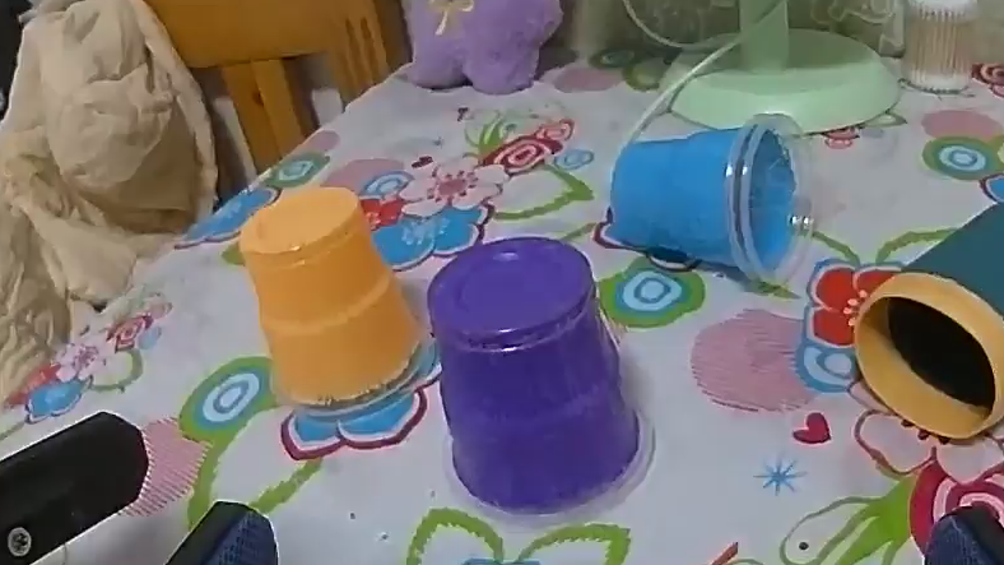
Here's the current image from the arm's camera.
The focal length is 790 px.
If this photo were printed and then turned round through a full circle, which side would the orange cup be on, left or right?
left
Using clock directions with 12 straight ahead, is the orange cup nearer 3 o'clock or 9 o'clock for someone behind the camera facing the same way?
9 o'clock
